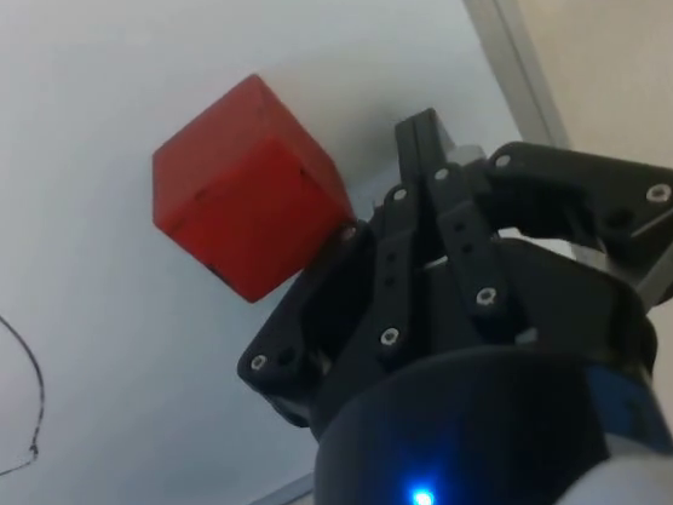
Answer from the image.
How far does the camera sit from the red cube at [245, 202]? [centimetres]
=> 23.5
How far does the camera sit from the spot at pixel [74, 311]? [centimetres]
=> 30.9
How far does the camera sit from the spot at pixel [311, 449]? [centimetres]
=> 39.9
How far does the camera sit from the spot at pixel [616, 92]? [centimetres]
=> 30.2
